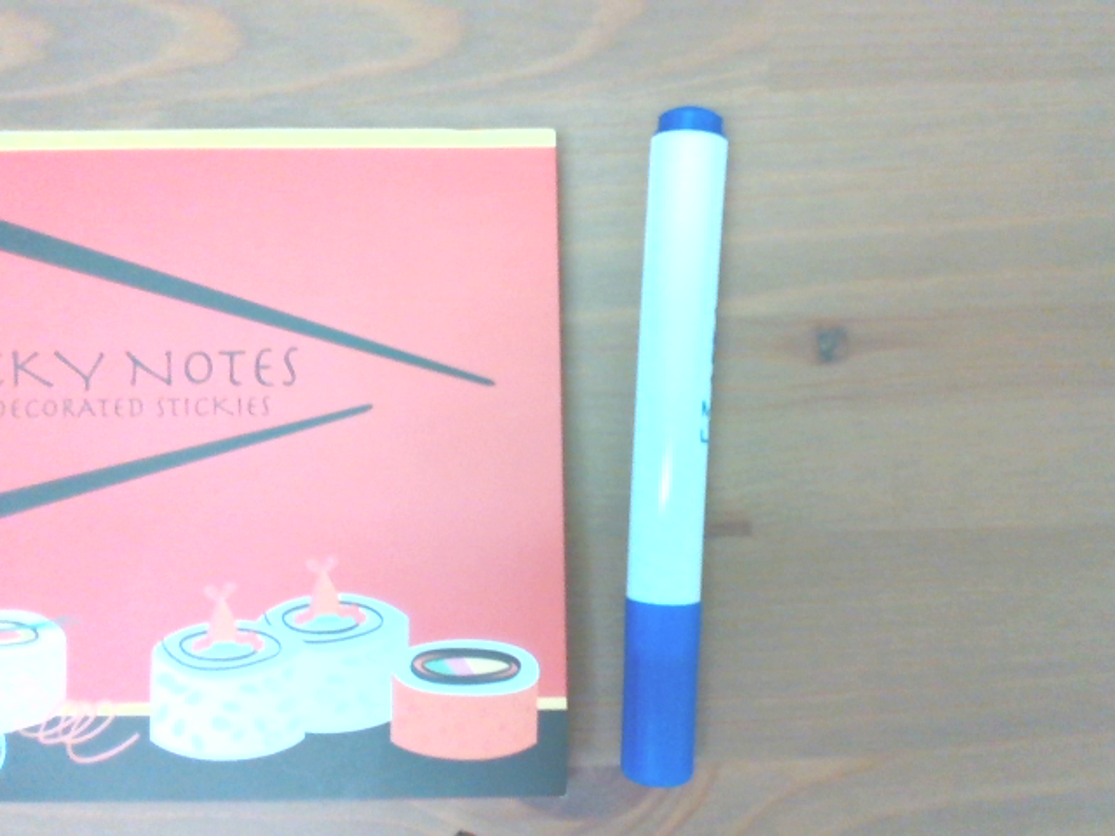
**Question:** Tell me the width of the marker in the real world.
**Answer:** 0.015 m

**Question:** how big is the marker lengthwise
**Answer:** 0.130 m

